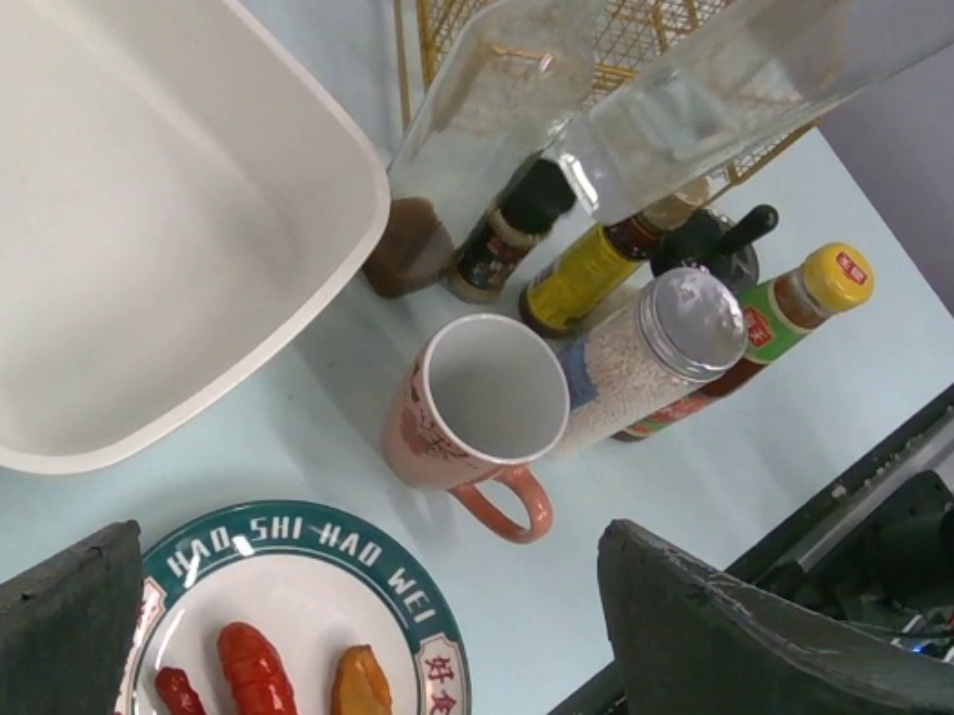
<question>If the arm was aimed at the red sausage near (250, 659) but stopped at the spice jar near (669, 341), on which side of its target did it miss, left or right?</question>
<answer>right</answer>
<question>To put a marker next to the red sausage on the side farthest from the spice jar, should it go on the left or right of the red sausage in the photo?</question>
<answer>left</answer>
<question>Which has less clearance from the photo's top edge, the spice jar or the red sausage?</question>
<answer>the spice jar</answer>
